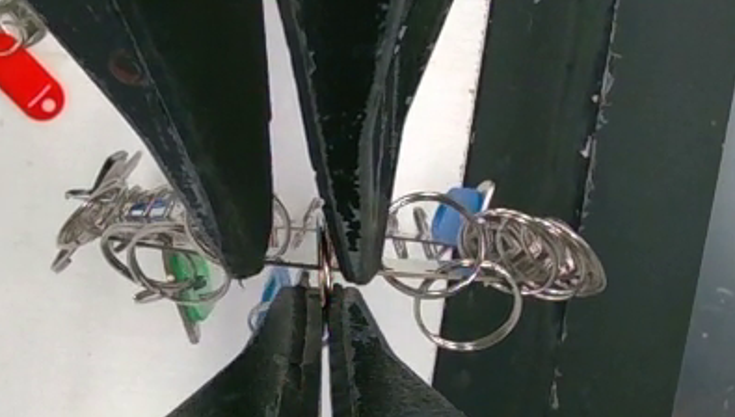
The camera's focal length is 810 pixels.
Q: Is it the case that the spot at (194, 170) is closer to the camera than the spot at (547, 47)? Return JSON.
A: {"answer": true}
Q: What's the straight distance from the spot at (194, 170) over to the spot at (704, 317)? (in centimeters) Round it. Return JSON.
A: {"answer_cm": 36}
Q: Estimate the distance that separates the spot at (547, 47) and the spot at (458, 21). (in centimeters) Round it. Return JSON.
A: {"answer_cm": 5}
Q: Estimate how far from the lens the spot at (449, 71) is. (in centimeters) Round it. Return JSON.
A: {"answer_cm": 39}
Q: Say the depth of the spot at (592, 13). (in centimeters) Round it. Return JSON.
A: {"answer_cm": 39}
Q: What is the direct line distance between the spot at (449, 71) and the spot at (99, 300)? (in centimeters) Round it. Return JSON.
A: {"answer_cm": 20}
Q: Estimate how far from the lens the spot at (704, 317) is. (in centimeters) Round it. Return JSON.
A: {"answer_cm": 42}
Q: Does the spot at (458, 21) lie beyond 20 cm of the camera? Return JSON.
A: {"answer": true}
